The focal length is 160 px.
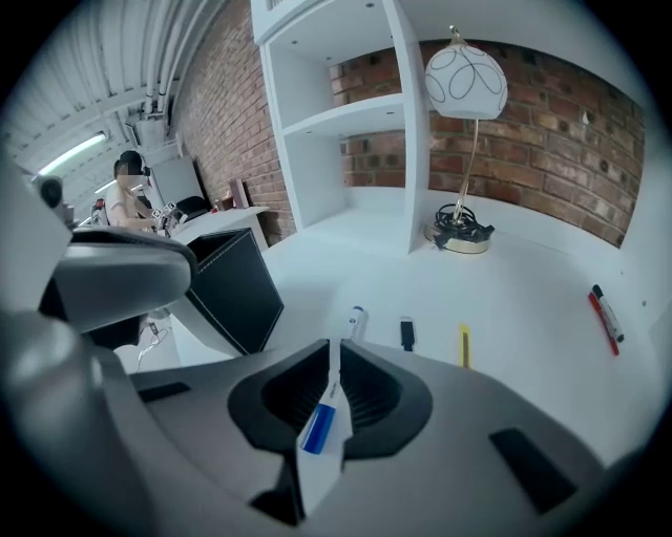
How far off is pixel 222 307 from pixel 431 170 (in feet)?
1.872

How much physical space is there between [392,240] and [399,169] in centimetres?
30.8

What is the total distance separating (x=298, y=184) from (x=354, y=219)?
0.173 m

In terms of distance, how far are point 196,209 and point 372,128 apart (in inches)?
82.64

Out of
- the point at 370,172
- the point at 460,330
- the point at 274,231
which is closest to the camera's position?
the point at 460,330

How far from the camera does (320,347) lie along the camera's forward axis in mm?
95

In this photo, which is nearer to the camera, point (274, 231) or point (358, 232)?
point (358, 232)

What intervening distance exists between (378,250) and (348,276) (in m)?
0.093

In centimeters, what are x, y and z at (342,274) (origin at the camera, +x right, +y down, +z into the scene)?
(1.2, 1.9, 25.4)

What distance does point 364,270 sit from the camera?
25.5 cm

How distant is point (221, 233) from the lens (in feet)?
0.491

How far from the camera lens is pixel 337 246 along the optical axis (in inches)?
12.97

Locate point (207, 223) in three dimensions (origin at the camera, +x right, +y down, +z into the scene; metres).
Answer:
(-0.885, -0.265, 0.899)

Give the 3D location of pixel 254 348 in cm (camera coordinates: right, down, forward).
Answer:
(-8.4, 8.9, 14.1)

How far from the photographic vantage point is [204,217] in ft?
3.954

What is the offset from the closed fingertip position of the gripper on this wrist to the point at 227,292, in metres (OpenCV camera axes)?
(-0.083, -0.028, 0.008)

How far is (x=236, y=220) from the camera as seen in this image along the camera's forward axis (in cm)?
78.3

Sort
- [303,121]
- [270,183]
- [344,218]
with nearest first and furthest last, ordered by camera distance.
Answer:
[303,121], [344,218], [270,183]

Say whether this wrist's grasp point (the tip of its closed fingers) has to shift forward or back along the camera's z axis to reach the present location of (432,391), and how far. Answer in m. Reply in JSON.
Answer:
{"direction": "back", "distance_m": 0.063}

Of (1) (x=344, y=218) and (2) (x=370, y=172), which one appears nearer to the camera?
(1) (x=344, y=218)

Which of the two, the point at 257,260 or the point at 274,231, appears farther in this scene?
the point at 274,231

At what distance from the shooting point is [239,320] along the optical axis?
0.413ft

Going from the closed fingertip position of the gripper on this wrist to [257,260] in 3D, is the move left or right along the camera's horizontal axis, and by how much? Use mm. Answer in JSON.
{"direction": "left", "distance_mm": 74}

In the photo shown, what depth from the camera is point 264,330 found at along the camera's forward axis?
16.0 centimetres

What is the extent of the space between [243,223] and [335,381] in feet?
3.058

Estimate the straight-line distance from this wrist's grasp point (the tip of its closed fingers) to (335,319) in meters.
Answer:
0.078

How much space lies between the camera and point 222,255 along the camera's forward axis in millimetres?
111
